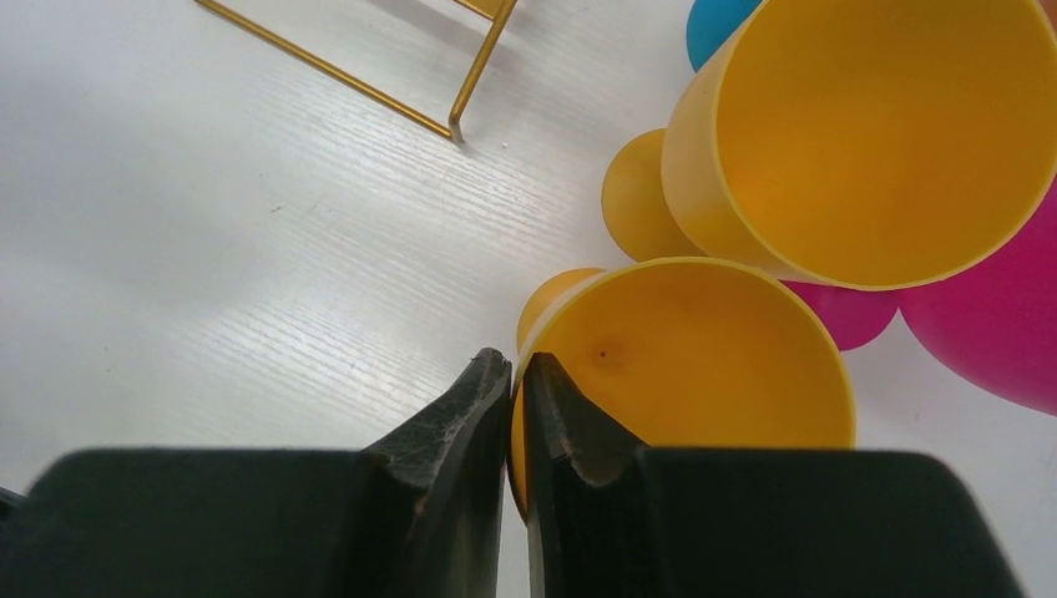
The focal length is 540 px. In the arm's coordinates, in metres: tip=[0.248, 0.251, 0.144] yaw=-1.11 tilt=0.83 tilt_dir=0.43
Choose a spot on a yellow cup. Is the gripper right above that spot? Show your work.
Yellow cup: at (692, 345)
Spot straight below the gripper: (509, 317)
Offset right in the picture: about 0.058 m
Offset up in the picture: about 0.002 m
Picture right, in the arm's axes = (cos(yaw), sin(yaw)) = (cos(-1.11), sin(-1.11)) = (0.445, -0.896)
Picture up, in the arm's axes = (-sin(yaw), cos(yaw)) = (0.896, 0.445)
Move = offset right * picture right + offset up * picture up = 0.058 * (0.445, -0.896) + 0.002 * (0.896, 0.445) = (0.028, -0.051) m
New position = tip + move = (0.248, 0.251) + (0.028, -0.051) = (0.276, 0.200) m
Length of the move = sqrt(0.028^2 + (-0.051)^2) = 0.058 m
Lined up (within 0.02 m)? 0.058 >= 0.02, so no
